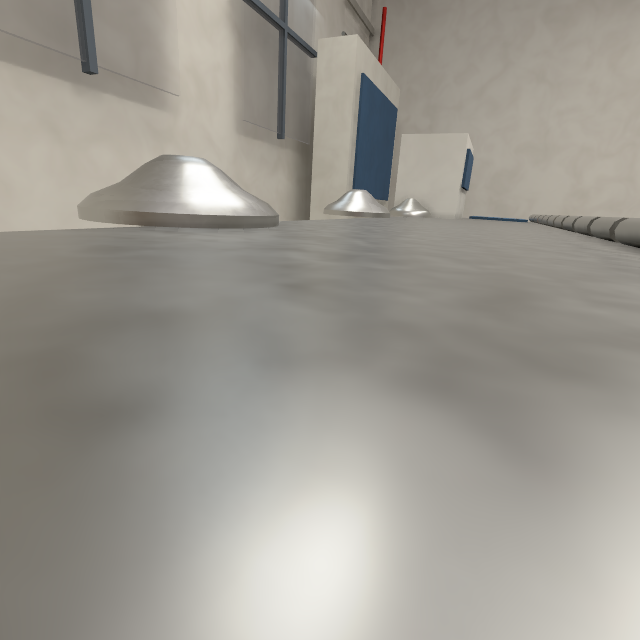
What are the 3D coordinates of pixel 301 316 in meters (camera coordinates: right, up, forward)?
(-0.010, 0.002, 0.201)

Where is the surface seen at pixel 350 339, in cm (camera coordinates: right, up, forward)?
(1.4, -0.9, 17.1)

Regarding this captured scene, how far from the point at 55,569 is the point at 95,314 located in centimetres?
14.8

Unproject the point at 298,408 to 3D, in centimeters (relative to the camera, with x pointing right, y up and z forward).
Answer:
(-0.6, -2.6, 11.2)

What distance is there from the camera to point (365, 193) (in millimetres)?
2052

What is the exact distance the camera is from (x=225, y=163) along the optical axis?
3569mm

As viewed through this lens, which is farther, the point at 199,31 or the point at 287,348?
the point at 199,31

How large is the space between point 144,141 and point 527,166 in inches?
218.95

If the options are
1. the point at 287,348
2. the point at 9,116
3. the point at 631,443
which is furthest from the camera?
the point at 9,116

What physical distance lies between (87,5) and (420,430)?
294.3 centimetres

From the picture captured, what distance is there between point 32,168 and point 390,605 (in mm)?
2776

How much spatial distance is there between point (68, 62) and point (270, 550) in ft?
9.86

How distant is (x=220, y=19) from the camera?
3.20 metres

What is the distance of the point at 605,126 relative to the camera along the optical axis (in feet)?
17.45

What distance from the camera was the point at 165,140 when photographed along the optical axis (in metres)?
2.90

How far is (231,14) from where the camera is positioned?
130.21 inches

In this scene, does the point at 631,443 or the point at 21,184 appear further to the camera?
the point at 21,184

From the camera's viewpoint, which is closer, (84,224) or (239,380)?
(239,380)

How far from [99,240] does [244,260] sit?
0.701ft

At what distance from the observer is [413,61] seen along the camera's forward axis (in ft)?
19.98

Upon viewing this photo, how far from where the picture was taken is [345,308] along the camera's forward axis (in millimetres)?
222

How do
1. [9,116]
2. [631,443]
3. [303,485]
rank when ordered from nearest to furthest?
[303,485] → [631,443] → [9,116]

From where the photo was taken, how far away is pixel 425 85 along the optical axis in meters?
6.11
